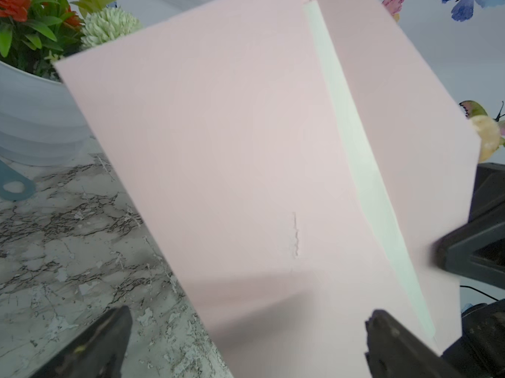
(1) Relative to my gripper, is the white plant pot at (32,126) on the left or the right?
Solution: I'd say left.
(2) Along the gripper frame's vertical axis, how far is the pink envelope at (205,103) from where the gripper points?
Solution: For the arm to point straight at the pink envelope at (205,103), its up/down shift in the tool frame is 2.7 inches up.
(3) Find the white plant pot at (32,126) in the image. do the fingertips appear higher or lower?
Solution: In the image, the fingertips appear lower than the white plant pot at (32,126).
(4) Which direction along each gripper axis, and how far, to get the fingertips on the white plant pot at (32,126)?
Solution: Move 7.9 inches left, 0.9 inches up and 6.6 inches forward.
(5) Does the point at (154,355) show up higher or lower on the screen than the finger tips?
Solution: The point at (154,355) is lower in the camera image.
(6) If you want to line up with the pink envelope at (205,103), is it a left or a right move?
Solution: It's left for the pink envelope at (205,103).
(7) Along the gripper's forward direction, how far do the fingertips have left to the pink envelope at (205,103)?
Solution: About 1.4 inches.
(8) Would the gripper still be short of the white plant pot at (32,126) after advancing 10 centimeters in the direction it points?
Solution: Yes.
